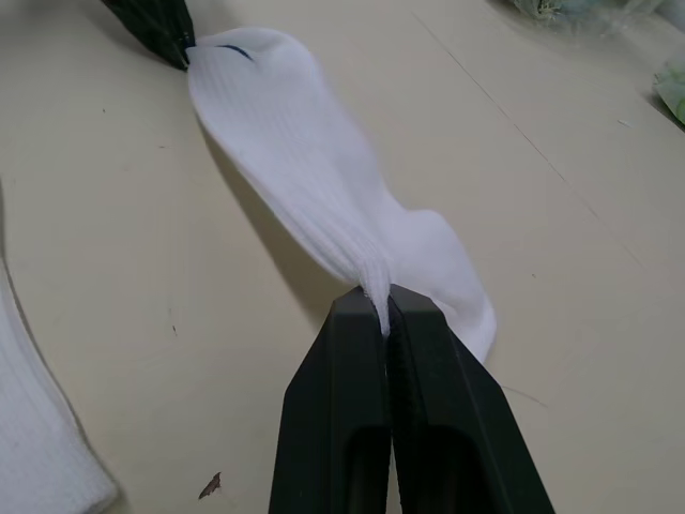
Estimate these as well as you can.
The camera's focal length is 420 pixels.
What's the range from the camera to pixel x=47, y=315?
Maybe 118 mm.

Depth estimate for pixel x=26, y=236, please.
Close to 129 mm.

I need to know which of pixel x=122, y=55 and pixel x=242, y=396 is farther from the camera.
Pixel x=122, y=55, it's more distant.

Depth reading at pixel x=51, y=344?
Depth: 113 mm.

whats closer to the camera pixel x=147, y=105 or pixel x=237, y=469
Pixel x=237, y=469.

